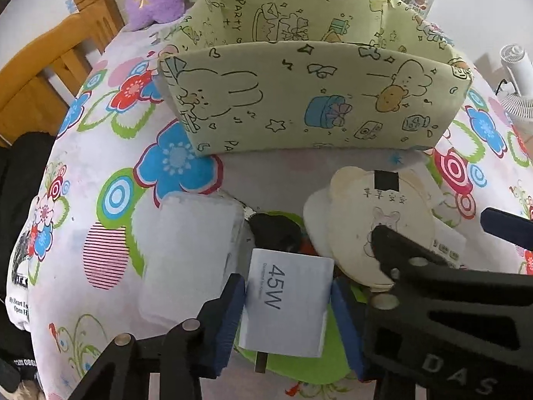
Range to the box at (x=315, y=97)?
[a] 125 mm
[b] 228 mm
[a]
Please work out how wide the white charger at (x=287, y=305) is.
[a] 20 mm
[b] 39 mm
[b]
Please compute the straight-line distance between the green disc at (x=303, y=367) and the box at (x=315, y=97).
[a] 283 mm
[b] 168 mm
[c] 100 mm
[b]
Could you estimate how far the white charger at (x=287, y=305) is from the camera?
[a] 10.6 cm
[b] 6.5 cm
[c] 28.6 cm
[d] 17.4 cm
[a]
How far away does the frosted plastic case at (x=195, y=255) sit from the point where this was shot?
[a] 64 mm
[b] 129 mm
[b]
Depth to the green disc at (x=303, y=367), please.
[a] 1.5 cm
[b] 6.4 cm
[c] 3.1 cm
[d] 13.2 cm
[d]
